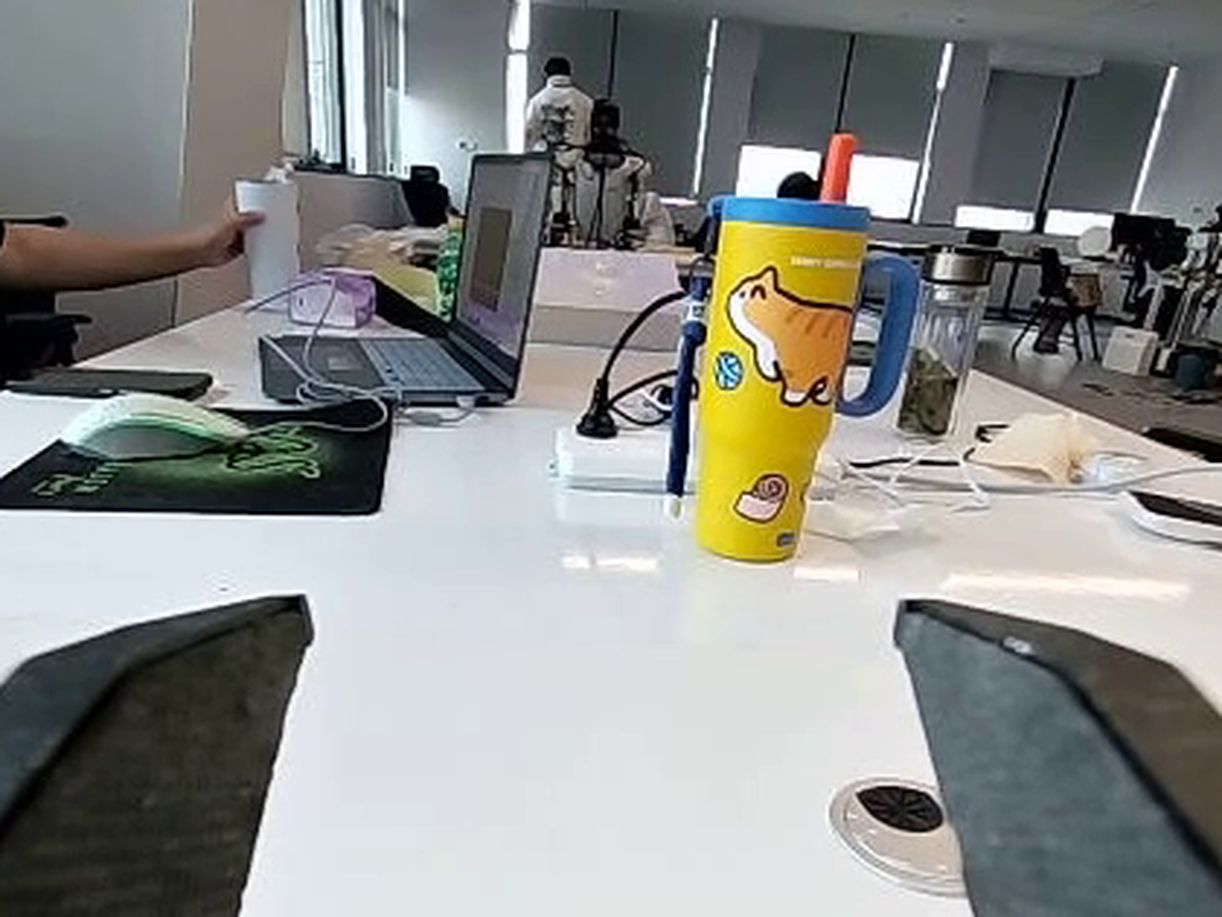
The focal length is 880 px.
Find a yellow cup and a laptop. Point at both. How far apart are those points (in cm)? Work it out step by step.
Yellow cup: at (789, 260), depth ≈ 48.1 cm
Laptop: at (498, 324), depth ≈ 95.0 cm
Difference in the image plane ≈ 22.9 cm
Depth difference = 95.0 - 48.1 = 46.9 cm
Distance = sqrt(difference in the image plane^2 + depth difference^2) = sqrt(22.9^2 + 46.9^2) = 52.2 cm
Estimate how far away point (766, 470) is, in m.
0.526
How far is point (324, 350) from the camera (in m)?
1.034
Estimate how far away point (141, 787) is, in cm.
6.8
